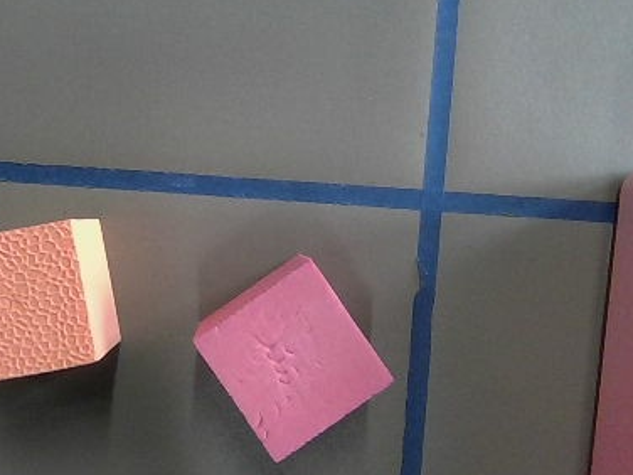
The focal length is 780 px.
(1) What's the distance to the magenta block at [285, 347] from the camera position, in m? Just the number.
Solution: 0.320
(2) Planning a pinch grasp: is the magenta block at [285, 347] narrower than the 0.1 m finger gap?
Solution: Yes
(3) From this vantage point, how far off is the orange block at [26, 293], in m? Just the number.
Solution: 0.319
